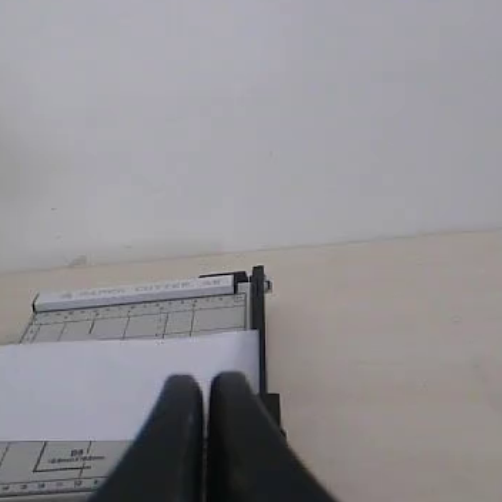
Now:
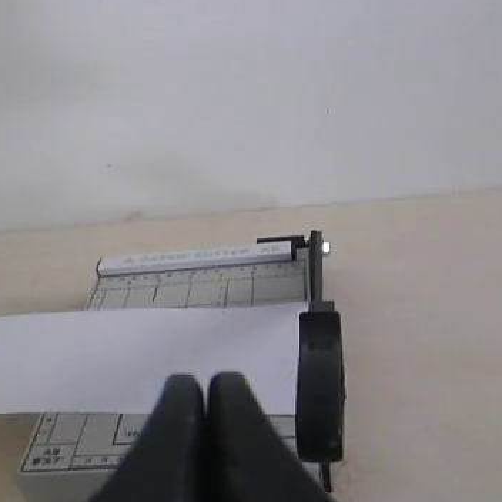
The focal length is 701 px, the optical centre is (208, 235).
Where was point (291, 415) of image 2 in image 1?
hidden
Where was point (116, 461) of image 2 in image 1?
[37, 486]
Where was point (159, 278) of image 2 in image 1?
[96, 313]
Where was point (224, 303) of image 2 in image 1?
[163, 334]
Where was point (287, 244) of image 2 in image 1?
[229, 278]
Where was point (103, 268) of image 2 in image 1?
[39, 304]
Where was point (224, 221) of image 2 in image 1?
[168, 265]
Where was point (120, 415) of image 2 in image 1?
[45, 443]
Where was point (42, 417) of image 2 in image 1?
out of view
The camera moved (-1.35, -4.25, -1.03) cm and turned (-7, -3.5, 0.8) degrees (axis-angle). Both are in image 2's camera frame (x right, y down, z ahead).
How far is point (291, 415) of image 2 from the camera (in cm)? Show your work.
In image 1: hidden, so can't triangulate
Depth by eye ≈ 42.1 cm
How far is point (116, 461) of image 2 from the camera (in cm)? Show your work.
In image 1: (37, 486)
Lens distortion: small
Without the rotation = (37, 486) rotated by (7, 3.5, -0.8) degrees = (90, 392)
Shift in y = 392 - 461 = -69 px
Pixels from centre = 392 - 235 = 157 px
Depth = (focal length · move down - pixels from centre · move ahead) / shift = (701 · (-4.25) - 157 · (-1.03)) / (-69) = (-2979.25 - (-161.71)) / (-69) = -2817.54 / (-69) = 40.8 cm
